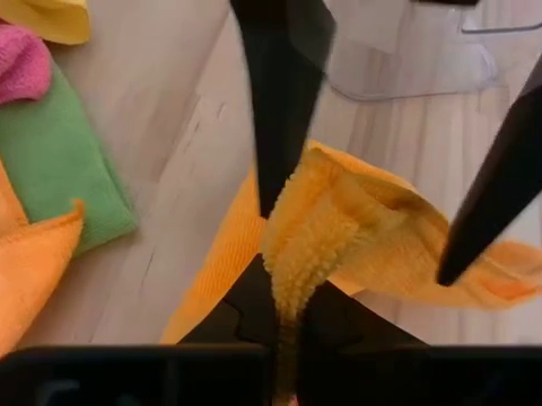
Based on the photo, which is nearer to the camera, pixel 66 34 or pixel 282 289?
pixel 282 289

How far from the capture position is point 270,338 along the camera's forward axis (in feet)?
0.201

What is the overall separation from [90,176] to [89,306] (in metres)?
0.070

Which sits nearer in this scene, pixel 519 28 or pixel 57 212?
pixel 57 212

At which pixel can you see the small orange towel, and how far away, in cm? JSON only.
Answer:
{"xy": [286, 265], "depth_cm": 8.8}

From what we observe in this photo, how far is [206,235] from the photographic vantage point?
21.7 centimetres

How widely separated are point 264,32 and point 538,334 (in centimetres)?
24.5

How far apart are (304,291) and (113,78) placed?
22.6 cm

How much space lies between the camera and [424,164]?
263 millimetres

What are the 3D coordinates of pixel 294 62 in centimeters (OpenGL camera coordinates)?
(0.6, 4.0, -10.5)

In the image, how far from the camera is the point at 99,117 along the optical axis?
0.232 metres

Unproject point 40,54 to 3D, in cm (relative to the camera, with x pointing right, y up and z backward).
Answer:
(-13.4, 8.6, -20.3)

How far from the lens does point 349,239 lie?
0.085 metres

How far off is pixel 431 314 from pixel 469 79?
0.191 m

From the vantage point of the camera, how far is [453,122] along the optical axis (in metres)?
0.281

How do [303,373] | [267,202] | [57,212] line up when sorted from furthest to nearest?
[57,212] → [267,202] → [303,373]

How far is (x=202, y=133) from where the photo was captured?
241 millimetres

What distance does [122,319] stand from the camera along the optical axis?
0.630 feet
